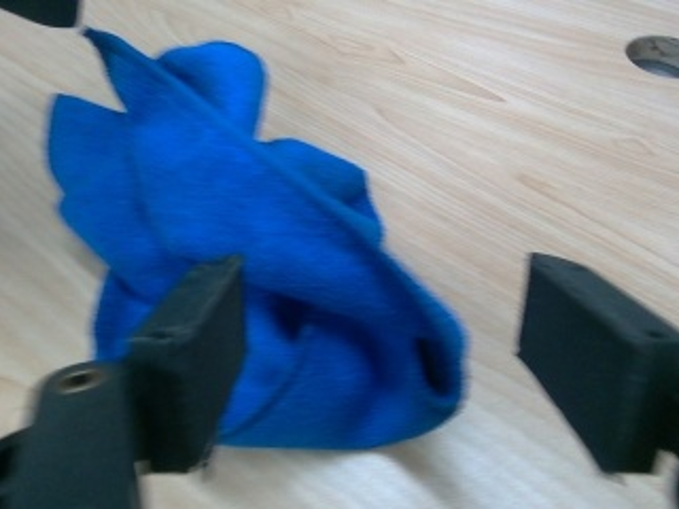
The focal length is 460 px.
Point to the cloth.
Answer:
(247, 264)

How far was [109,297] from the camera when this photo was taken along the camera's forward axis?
7.72 inches

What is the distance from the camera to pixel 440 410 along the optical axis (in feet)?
0.468

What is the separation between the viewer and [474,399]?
17.0cm

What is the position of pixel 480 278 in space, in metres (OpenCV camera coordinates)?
(0.062, 0.011, 0.201)

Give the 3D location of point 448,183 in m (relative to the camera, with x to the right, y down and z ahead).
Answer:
(0.056, -0.036, 0.235)

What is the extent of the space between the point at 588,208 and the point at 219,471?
199 millimetres

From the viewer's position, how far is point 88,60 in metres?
0.321

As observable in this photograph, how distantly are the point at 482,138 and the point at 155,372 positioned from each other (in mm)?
230

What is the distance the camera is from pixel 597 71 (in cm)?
28.6

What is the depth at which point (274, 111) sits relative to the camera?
277 mm

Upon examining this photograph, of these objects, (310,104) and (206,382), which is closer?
(206,382)

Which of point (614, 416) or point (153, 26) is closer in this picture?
point (614, 416)

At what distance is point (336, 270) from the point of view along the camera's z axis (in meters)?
0.143

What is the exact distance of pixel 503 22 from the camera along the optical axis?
32.5 centimetres

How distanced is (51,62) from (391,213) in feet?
0.891

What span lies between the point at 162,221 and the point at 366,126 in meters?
0.139

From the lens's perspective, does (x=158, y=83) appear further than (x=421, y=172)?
No
